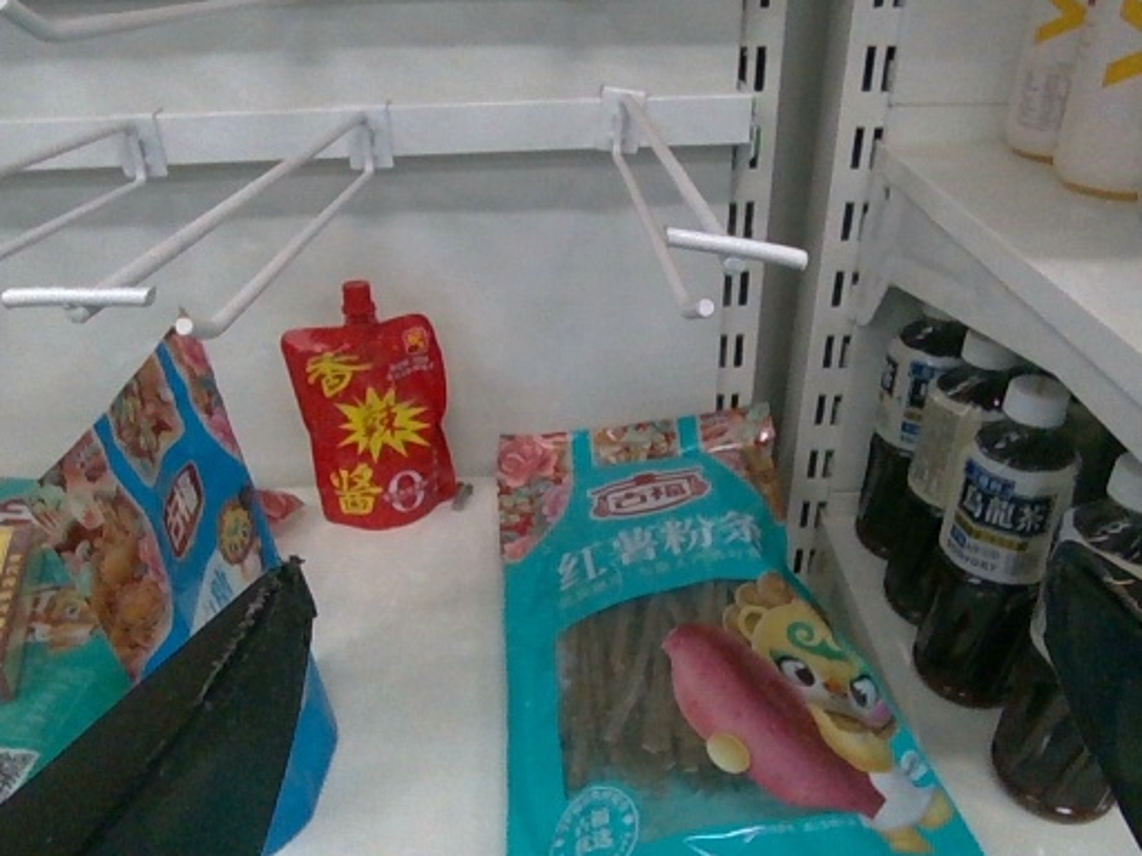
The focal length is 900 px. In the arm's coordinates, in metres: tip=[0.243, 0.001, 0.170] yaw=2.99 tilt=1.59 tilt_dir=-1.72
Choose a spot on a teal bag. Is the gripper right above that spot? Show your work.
Teal bag: at (717, 716)
Spot straight below the gripper: below the picture
Error right in the picture ≈ 0.047 m
Error up in the picture ≈ 0.214 m
Picture right, in the arm's axes = (cos(yaw), sin(yaw)) = (cos(2.99), sin(2.99)) = (-0.989, 0.151)
Picture up, in the arm's axes = (-sin(yaw), cos(yaw)) = (-0.151, -0.989)
Move = error right × picture right + error up × picture up = 0.047 × (-0.989, 0.151) + 0.214 × (-0.151, -0.989) = (-0.079, -0.205) m
Target = tip + move = (0.243, 0.001) + (-0.079, -0.205) = (0.164, -0.204) m
Distance to move = √((-0.079)² + (-0.205)²) = 0.220 m
Lined up (within 0.02 m)? 0.220 ≥ 0.02, so no
